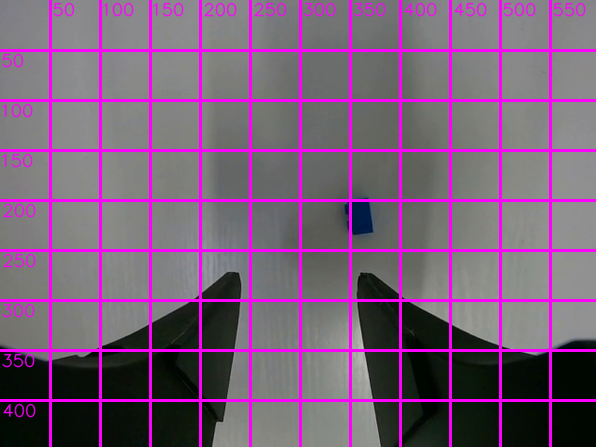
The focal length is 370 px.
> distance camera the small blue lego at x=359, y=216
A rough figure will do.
Roughly 0.17 meters
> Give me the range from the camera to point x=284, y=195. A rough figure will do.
Roughly 0.18 meters
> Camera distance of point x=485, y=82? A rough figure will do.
Roughly 0.16 meters
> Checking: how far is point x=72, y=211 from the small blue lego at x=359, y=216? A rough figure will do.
Roughly 0.15 meters
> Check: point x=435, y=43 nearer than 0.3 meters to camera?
Yes
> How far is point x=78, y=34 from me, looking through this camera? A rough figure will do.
Roughly 0.18 meters
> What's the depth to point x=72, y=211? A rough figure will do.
Roughly 0.19 meters
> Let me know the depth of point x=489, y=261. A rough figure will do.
Roughly 0.17 meters
